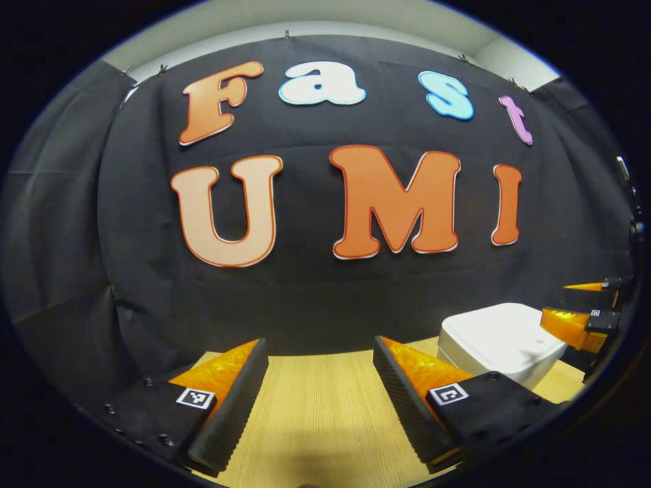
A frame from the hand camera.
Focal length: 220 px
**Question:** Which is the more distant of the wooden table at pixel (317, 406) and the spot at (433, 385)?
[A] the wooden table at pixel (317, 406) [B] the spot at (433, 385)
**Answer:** A

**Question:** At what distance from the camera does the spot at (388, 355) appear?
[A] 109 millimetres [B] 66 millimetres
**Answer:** A

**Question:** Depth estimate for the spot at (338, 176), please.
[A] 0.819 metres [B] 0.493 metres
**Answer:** B

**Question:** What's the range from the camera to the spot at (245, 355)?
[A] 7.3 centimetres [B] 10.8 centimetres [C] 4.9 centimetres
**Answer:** B

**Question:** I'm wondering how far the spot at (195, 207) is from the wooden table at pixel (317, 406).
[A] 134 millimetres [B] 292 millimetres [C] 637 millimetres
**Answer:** C

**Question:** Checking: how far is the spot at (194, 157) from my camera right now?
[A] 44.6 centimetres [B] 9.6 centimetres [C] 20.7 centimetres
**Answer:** A

